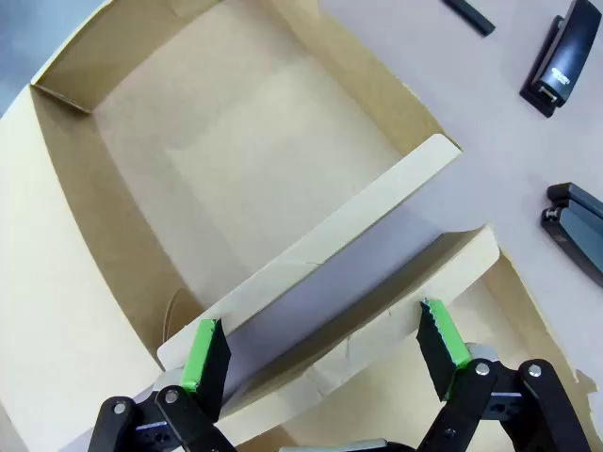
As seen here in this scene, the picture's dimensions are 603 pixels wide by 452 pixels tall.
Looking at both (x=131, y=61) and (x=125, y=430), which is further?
(x=131, y=61)

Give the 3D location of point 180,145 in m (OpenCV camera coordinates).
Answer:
(-0.097, -0.068, 0.256)

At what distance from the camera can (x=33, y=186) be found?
17.9cm

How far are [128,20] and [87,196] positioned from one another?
148 mm

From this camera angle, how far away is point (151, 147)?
0.260 meters

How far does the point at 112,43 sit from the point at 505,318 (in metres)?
0.380

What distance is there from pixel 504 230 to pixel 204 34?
29.5 centimetres

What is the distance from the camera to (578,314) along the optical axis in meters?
0.206

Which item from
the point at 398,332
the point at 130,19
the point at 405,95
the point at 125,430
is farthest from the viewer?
the point at 130,19

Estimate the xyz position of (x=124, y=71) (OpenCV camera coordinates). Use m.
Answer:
(-0.163, -0.147, 0.262)

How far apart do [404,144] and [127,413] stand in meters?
0.211

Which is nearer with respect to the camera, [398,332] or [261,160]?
[398,332]

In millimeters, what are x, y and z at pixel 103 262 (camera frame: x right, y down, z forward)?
(-115, 18, 176)

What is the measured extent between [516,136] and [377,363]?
20.3 cm

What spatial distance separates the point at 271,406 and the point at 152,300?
0.347ft

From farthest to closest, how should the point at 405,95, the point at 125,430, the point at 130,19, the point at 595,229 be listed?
the point at 130,19 > the point at 595,229 > the point at 405,95 > the point at 125,430

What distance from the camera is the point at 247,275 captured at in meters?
0.243

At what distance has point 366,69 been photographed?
0.182 m

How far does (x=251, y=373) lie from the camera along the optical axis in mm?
236

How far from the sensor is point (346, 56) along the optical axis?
191mm

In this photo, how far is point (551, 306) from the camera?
21.1cm

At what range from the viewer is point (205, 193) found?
25.1 centimetres
